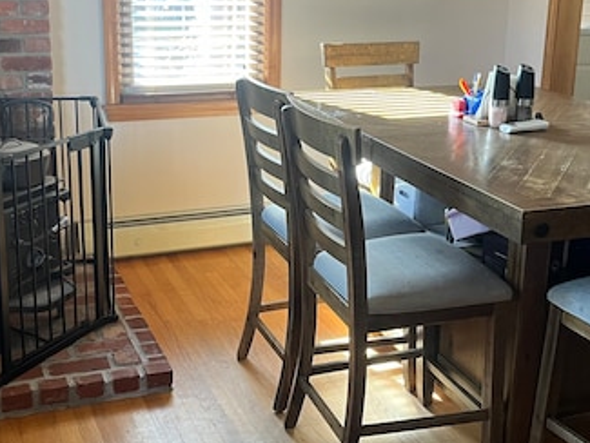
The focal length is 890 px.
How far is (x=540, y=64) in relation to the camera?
4116 mm

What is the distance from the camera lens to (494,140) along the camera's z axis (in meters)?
2.52

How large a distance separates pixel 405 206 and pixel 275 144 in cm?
80

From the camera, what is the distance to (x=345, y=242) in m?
2.12

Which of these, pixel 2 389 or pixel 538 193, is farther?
pixel 2 389

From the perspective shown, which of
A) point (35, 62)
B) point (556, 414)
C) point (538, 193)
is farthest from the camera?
point (35, 62)

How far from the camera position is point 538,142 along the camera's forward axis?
2.50m

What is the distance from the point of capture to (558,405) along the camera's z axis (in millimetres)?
2441

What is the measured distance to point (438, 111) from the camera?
9.61ft

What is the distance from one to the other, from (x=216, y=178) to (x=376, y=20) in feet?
3.40

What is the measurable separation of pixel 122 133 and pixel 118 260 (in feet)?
1.82

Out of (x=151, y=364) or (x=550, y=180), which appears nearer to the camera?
(x=550, y=180)

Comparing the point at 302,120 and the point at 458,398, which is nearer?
the point at 302,120

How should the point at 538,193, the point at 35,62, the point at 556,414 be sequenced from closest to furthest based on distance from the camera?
the point at 538,193
the point at 556,414
the point at 35,62

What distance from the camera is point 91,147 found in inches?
108

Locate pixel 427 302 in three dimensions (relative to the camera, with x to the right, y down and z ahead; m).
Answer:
(0.33, 0.20, 2.21)

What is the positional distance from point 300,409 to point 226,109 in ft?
5.56

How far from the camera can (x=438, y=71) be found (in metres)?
4.29

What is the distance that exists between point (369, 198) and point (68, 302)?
44.9 inches

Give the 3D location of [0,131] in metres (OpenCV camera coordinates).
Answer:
(-1.08, -0.33, 3.25)

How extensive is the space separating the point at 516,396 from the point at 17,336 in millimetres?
1561

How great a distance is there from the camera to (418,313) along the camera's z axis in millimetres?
2220

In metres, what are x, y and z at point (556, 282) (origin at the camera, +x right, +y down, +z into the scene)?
(0.68, 0.16, 2.33)
